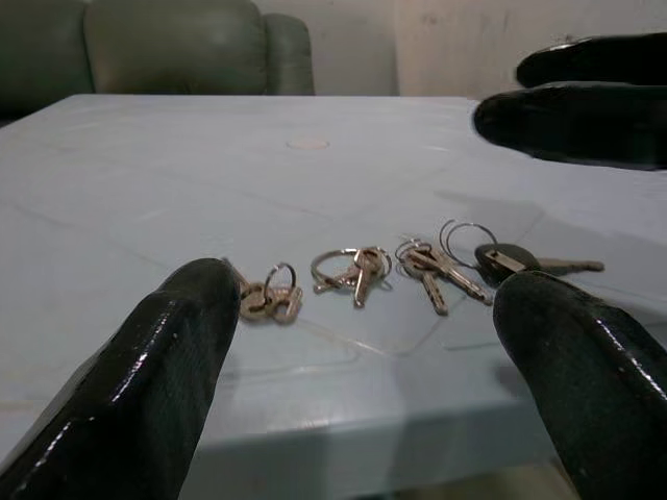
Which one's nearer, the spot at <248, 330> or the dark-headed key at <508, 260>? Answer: The spot at <248, 330>.
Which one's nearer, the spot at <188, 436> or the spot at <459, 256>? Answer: The spot at <188, 436>.
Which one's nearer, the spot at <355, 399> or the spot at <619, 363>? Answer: The spot at <619, 363>.
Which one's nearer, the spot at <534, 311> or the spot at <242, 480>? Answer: The spot at <534, 311>.
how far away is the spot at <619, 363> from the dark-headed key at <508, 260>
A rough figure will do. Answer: About 0.18 m.
